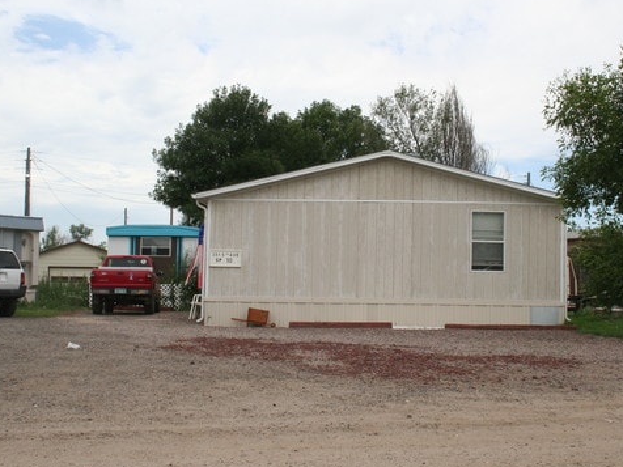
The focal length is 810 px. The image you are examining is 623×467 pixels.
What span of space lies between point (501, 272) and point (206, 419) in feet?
39.2

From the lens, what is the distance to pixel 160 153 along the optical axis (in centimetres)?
3656

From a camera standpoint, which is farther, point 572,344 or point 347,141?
point 347,141

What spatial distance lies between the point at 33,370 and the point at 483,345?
24.6ft

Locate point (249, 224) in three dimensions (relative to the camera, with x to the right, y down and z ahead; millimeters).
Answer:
(-1408, -208, 18409)

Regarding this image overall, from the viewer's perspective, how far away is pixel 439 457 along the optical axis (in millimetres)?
6251

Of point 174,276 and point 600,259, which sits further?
point 174,276

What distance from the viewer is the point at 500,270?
1823 cm

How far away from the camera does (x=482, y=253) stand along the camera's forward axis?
18266 mm

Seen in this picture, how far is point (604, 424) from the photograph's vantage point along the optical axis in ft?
24.4

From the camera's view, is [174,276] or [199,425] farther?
[174,276]

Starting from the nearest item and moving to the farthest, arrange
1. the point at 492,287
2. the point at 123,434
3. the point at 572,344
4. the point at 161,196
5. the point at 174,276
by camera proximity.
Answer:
the point at 123,434, the point at 572,344, the point at 492,287, the point at 174,276, the point at 161,196

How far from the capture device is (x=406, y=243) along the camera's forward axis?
18255 millimetres

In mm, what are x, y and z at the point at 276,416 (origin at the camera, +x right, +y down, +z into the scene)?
(-326, 1722, 7623)

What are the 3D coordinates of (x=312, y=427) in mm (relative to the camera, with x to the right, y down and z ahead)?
(6, 1722, 7202)

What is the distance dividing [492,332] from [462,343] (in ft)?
9.34

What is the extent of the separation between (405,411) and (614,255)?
10.4 metres

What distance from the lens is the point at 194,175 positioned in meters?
35.4

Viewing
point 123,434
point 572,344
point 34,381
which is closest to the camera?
point 123,434

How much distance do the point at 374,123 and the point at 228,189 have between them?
82.6 feet

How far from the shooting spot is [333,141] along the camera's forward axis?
4268 cm

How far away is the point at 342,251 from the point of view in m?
18.2

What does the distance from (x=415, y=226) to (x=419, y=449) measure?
1202cm
